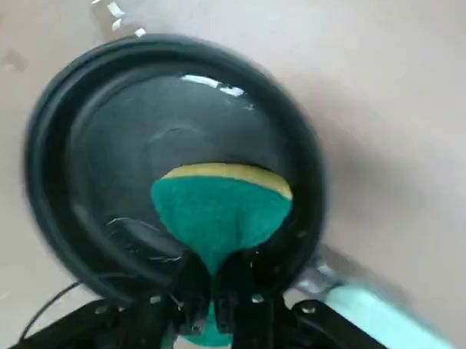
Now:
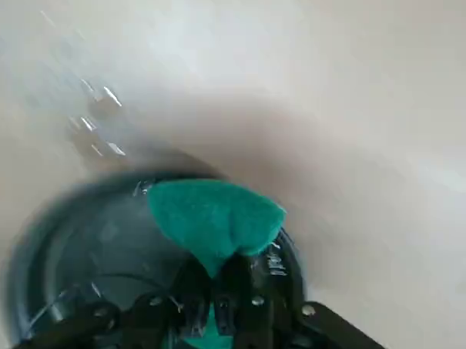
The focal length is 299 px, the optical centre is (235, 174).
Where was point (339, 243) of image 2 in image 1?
[381, 166]
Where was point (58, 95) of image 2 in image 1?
out of view
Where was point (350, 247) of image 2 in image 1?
[394, 174]
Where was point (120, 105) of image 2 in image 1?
out of view
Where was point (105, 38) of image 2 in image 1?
out of view
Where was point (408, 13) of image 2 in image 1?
out of view
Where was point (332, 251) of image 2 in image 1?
[371, 176]
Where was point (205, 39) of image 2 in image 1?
out of view
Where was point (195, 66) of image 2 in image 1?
out of view
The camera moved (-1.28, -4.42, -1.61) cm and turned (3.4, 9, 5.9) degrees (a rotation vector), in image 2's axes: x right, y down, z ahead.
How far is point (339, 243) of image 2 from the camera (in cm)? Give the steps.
Same point in image 1: (381, 166)
Lens distortion: small
With the camera's turn undone = (381, 166) rotated by (-3.4, -9, -5.9) degrees = (326, 172)
Disparity in y = 172 - 243 = -71 px
Pixels from centre = 172 - 174 = -2 px
Depth = (focal length * move down - pixels from centre * move ahead) / disparity = (299 * (-4.42) - (-2) * (-1.61)) / (-71) = (-1321.58 - 3.22) / (-71) = -1324.8 / (-71) = 18.7 cm
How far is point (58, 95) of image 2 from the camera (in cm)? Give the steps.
Same point in image 1: out of view, so can't triangulate
Estimated depth: about 15.9 cm
